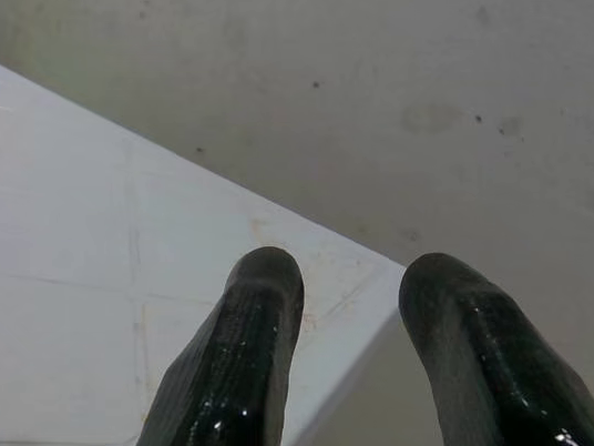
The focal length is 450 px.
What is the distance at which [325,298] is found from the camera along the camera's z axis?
389 millimetres

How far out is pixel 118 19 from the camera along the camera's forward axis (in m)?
0.88

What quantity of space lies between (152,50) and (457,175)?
605 mm

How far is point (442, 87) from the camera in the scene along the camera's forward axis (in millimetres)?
615

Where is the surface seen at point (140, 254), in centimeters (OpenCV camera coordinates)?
(-12.7, 2.6, 37.3)

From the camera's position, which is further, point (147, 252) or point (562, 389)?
point (147, 252)

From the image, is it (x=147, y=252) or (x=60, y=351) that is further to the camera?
(x=147, y=252)

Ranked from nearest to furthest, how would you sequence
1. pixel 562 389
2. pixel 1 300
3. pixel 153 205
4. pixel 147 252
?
pixel 562 389
pixel 1 300
pixel 147 252
pixel 153 205

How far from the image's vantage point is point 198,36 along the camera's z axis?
2.675 ft

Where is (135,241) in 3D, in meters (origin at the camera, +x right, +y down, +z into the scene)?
(-0.136, 0.016, 0.390)

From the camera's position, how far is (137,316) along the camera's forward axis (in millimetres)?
303

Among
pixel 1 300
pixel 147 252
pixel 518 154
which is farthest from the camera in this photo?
pixel 518 154

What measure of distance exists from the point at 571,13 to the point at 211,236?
0.50 m

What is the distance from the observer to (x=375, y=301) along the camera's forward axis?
406mm

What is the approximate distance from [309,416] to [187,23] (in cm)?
75.4

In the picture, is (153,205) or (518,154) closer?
(153,205)

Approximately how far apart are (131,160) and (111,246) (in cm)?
21.3

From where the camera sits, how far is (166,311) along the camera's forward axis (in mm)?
317

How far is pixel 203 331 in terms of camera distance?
72 millimetres

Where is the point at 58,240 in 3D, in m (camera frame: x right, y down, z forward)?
(-0.185, 0.014, 0.361)

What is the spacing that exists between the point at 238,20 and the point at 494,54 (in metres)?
0.42

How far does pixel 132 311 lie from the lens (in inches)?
12.09

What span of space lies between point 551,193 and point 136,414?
0.55 metres
